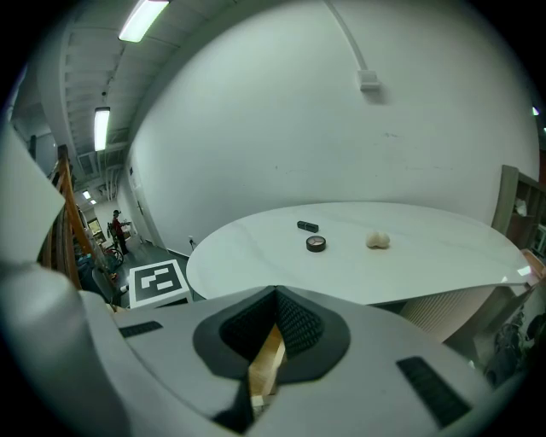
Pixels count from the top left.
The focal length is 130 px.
How far back from the lens is point (327, 199)?
(A) 90.6 inches
(B) 13.1 inches
(C) 24.9 inches
(D) 47.5 inches
=> (C) 24.9 inches
Point (252, 159) is how far from the camera?
(A) 12.7 inches
(B) 27.9 inches
(C) 61.1 inches
(D) 5.8 inches
=> (B) 27.9 inches
Which is at a greater distance from the camera, point (326, 224) or point (356, 240)?
(A) point (356, 240)
(B) point (326, 224)
=> (B) point (326, 224)
Tell me the distance from the viewpoint to point (230, 260).
(A) 8.3 inches
(B) 18.6 inches
(C) 5.6 inches
(D) 12.5 inches
=> (D) 12.5 inches
